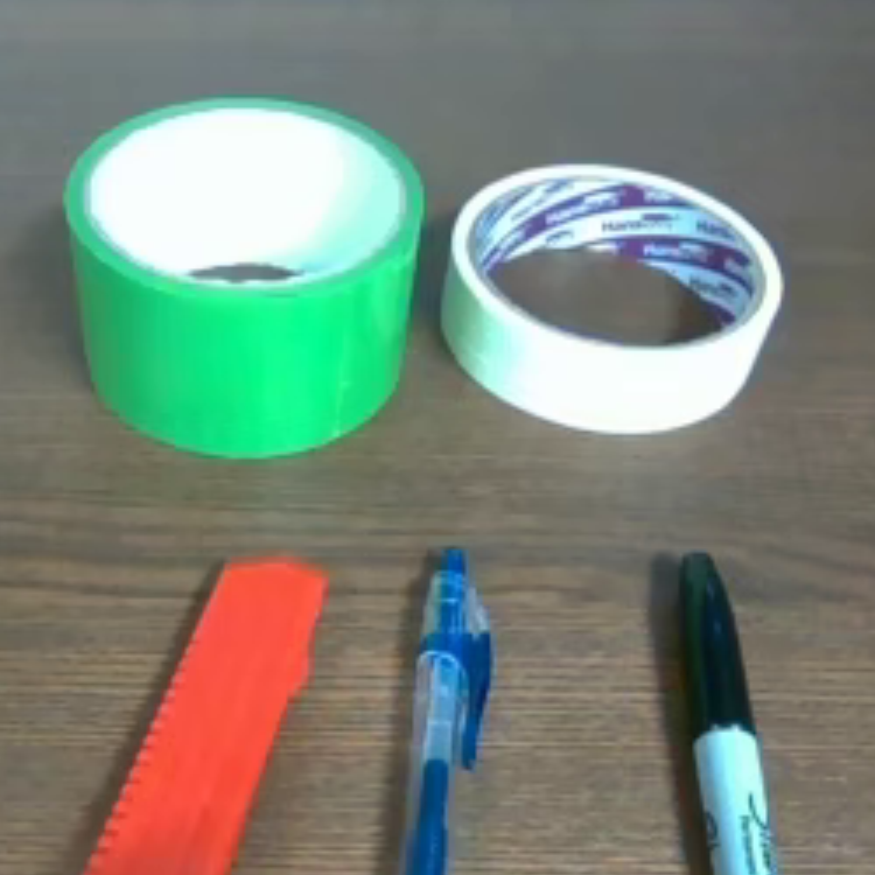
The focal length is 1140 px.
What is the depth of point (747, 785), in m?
0.23
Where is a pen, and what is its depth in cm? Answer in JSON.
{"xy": [726, 750], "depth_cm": 23.0}
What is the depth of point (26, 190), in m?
0.37
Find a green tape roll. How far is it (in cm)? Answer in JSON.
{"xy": [243, 201], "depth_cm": 32.7}
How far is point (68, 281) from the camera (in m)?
0.34
